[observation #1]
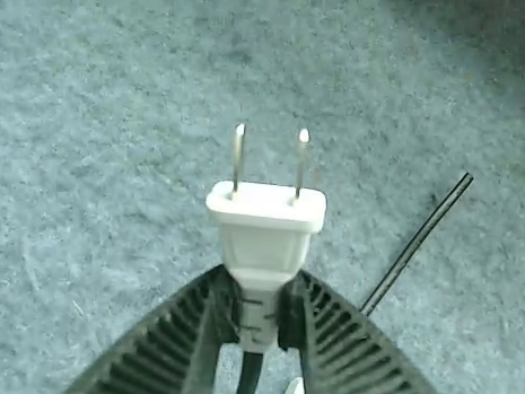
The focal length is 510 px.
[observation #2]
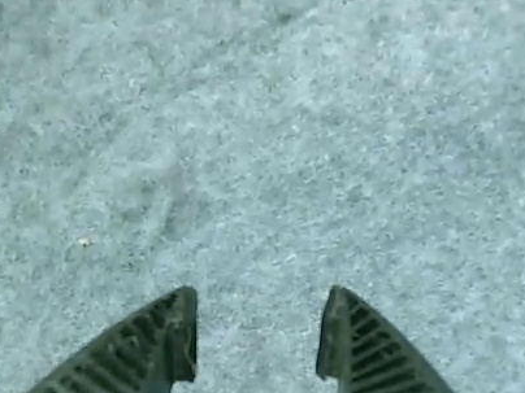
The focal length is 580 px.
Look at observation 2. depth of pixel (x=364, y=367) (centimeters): 10.4
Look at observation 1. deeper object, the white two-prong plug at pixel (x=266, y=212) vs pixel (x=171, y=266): pixel (x=171, y=266)
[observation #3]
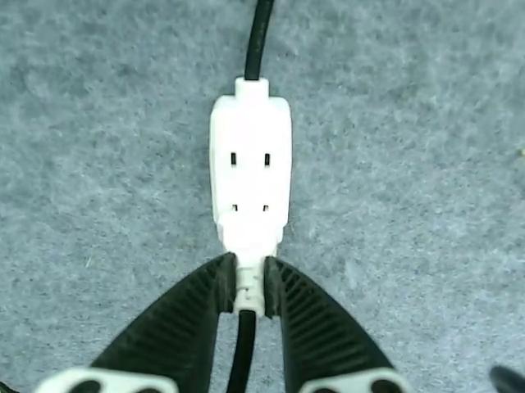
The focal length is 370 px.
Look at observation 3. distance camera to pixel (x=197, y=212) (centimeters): 16.4
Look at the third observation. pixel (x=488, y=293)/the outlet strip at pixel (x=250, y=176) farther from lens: pixel (x=488, y=293)
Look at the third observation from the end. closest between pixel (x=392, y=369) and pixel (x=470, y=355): pixel (x=392, y=369)
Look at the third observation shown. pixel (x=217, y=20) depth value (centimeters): 12.6
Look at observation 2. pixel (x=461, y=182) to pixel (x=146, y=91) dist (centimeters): 10.8
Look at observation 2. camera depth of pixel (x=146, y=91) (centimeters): 19.8
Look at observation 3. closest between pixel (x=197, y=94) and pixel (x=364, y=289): pixel (x=197, y=94)
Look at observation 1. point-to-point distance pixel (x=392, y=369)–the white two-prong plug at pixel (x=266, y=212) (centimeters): 3.7
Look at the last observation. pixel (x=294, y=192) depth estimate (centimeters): 15.8
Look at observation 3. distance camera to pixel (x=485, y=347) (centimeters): 20.0
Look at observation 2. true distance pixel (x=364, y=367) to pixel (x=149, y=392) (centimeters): 3.7
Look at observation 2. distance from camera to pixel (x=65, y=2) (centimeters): 20.2
